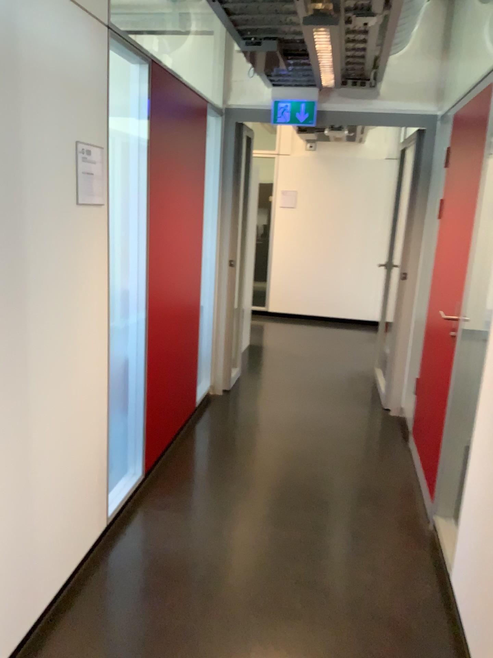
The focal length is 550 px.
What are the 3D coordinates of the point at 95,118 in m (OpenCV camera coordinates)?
(-0.55, -0.75, 2.03)

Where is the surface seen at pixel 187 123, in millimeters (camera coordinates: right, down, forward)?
(-334, -1141, 3166)

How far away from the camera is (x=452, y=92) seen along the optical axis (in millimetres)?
3652

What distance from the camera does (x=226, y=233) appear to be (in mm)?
4223

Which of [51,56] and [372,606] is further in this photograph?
[372,606]

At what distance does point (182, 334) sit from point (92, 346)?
1319mm

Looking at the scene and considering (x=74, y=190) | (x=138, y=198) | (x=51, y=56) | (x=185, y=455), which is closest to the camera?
(x=51, y=56)

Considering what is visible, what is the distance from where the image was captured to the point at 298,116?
3871 mm

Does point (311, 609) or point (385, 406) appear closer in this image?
point (311, 609)

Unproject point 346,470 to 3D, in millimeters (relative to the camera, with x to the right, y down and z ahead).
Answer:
(602, 883, 3271)

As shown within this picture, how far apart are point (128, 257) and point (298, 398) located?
224 cm

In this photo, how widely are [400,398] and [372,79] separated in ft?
6.94

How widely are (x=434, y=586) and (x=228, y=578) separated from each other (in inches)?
33.6

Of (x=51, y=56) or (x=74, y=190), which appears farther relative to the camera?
(x=74, y=190)

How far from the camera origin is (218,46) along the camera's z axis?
390cm

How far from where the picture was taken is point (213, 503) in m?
2.83

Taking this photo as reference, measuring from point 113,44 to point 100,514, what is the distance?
2.04 meters

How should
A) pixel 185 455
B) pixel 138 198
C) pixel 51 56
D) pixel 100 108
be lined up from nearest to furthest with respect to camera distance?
1. pixel 51 56
2. pixel 100 108
3. pixel 138 198
4. pixel 185 455

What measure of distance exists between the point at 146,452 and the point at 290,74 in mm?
2362

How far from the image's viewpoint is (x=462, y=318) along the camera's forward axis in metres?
2.58

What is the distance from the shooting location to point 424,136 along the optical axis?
12.7ft

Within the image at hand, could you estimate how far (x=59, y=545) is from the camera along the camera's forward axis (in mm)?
2053

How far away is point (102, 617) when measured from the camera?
6.65ft
